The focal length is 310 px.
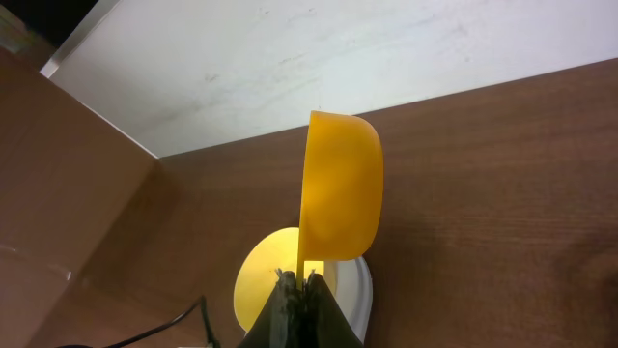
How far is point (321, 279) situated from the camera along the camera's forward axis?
0.087 meters

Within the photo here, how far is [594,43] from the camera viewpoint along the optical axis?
0.360 meters

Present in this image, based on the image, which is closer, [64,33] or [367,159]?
[367,159]

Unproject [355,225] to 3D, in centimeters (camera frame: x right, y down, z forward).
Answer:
(1.6, 1.7, 10.1)

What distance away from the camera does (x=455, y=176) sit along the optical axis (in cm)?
38.8

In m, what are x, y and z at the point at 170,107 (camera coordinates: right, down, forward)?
(-0.337, -0.163, 0.775)

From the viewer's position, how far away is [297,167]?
1.911 ft

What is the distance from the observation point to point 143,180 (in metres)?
1.001

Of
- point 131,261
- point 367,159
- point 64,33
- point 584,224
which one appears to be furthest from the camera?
point 64,33

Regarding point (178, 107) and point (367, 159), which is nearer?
point (367, 159)

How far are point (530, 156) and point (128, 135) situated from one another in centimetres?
104.2

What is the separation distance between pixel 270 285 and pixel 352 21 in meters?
0.371

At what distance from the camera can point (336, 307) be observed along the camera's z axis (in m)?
0.070

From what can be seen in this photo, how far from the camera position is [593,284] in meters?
0.256

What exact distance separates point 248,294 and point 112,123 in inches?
33.24

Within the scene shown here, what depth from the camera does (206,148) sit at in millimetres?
879

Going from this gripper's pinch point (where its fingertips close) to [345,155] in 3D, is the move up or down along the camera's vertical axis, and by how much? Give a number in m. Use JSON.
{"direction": "up", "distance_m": 0.041}

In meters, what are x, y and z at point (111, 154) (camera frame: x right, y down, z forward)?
(-0.595, -0.059, 0.952)

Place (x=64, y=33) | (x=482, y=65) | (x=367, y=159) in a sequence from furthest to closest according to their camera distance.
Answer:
(x=64, y=33) > (x=482, y=65) > (x=367, y=159)

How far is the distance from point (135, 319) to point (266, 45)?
1.787 feet

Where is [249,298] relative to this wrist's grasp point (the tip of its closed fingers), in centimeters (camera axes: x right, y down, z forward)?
(-6.5, 10.9, 26.5)

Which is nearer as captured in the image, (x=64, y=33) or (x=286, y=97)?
(x=286, y=97)

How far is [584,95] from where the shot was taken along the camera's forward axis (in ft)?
1.177

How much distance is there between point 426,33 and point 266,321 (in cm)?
44.6

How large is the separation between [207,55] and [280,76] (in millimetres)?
148

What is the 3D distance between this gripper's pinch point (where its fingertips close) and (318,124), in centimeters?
5.3

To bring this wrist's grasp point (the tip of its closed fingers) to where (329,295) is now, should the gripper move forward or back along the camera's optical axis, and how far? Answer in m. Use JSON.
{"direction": "back", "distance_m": 0.018}
